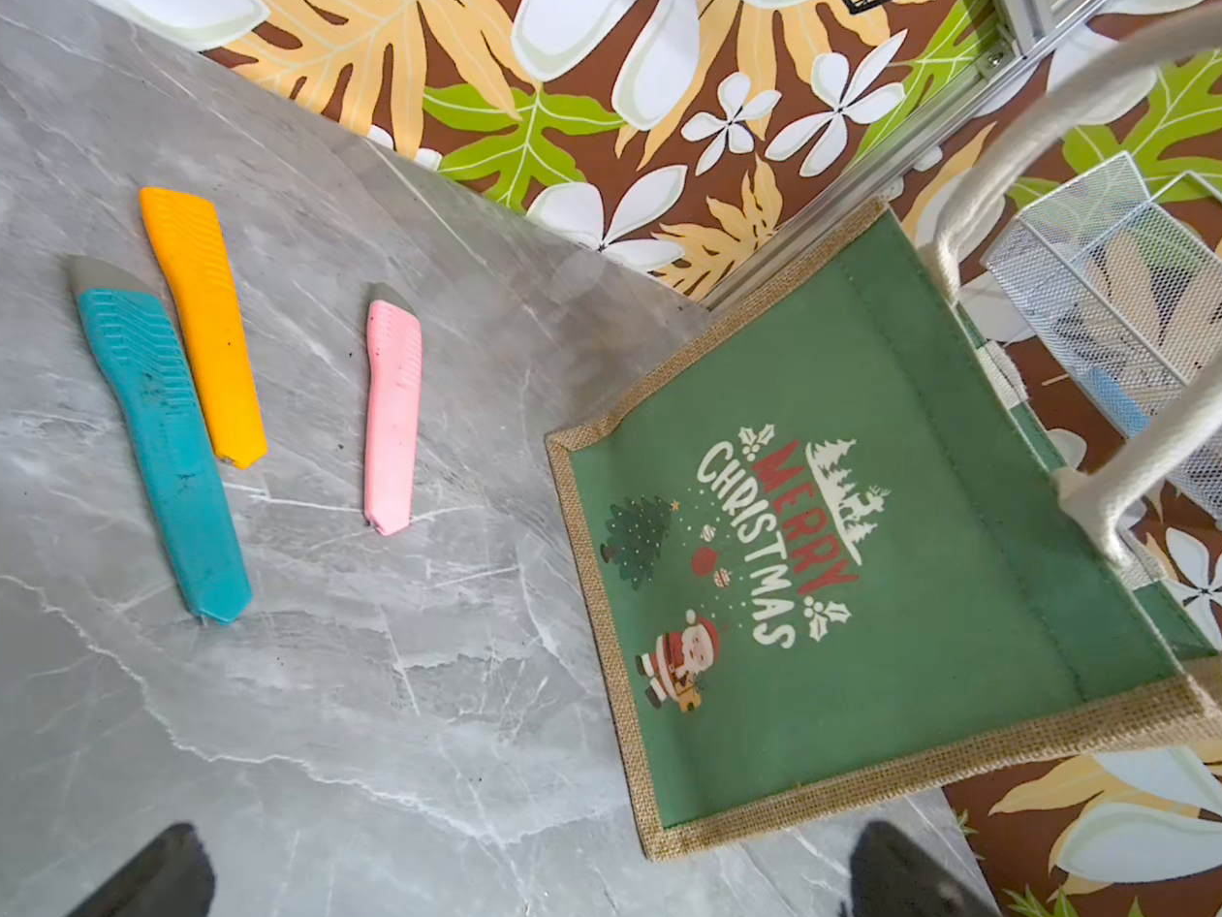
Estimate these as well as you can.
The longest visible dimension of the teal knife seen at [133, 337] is 164 mm.
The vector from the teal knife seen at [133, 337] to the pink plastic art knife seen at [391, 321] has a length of 145 mm.
